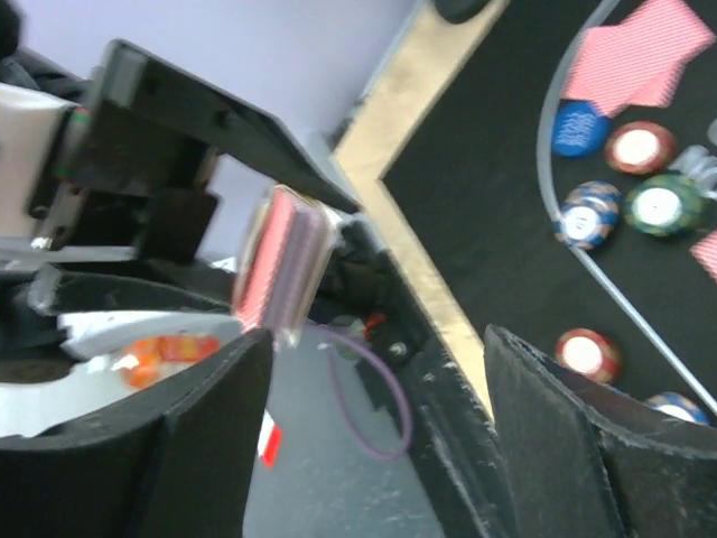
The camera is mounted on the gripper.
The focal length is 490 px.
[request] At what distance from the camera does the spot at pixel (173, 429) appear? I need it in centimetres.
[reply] About 8 cm from the camera.
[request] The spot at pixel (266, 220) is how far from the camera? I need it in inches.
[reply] Roughly 9 in from the viewpoint.
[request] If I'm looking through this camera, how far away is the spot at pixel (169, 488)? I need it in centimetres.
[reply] The spot at pixel (169, 488) sits about 8 cm away.
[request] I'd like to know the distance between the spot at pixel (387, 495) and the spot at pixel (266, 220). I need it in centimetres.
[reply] I get 43 cm.
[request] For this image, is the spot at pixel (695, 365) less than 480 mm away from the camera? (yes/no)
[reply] Yes.
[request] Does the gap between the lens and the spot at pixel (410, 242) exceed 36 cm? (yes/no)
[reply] Yes.
